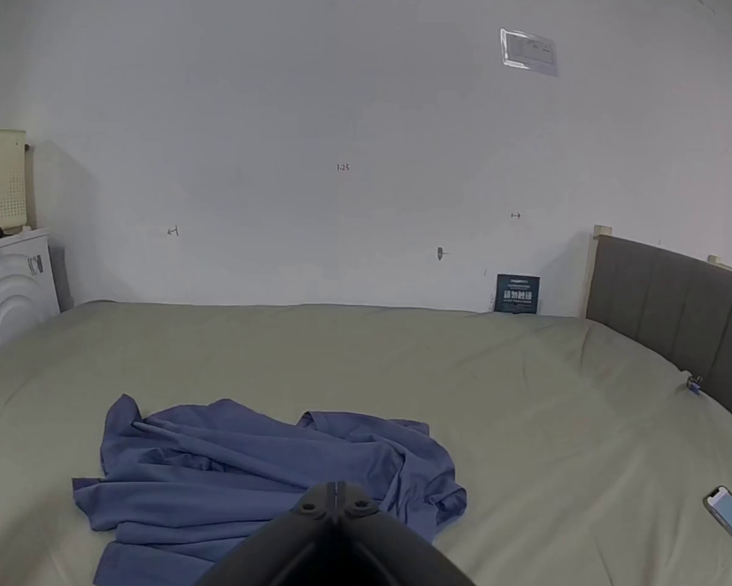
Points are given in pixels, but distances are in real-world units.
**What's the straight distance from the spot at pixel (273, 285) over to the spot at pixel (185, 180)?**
Just about 20.7 in.

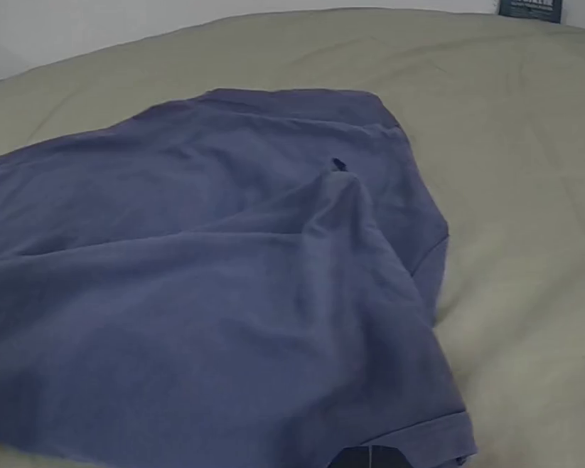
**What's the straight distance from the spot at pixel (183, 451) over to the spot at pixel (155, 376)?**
Just about 1.6 in.

